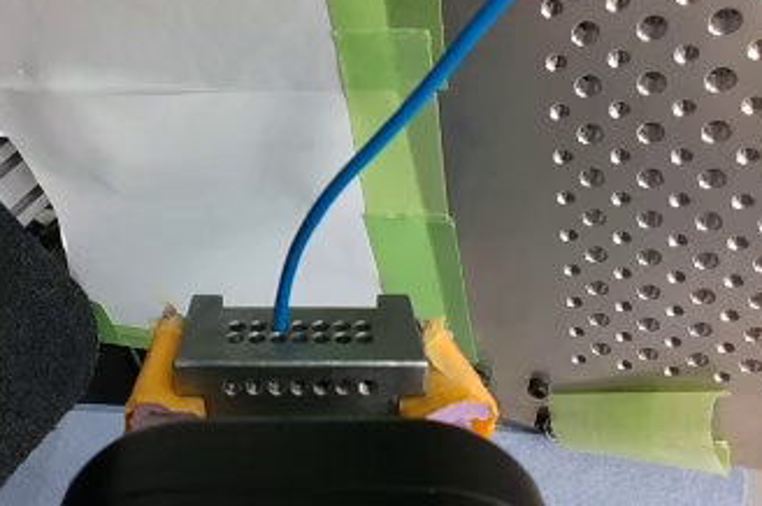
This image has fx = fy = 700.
Q1. What distance is the green tape at (637, 425) from the camera at? Reply in plain English.
A1. I'd say 13.4 in.

Q2. What is the longest measurement of the green tape at (637, 425)? Reply in plain English.
A2. close to 2.9 in

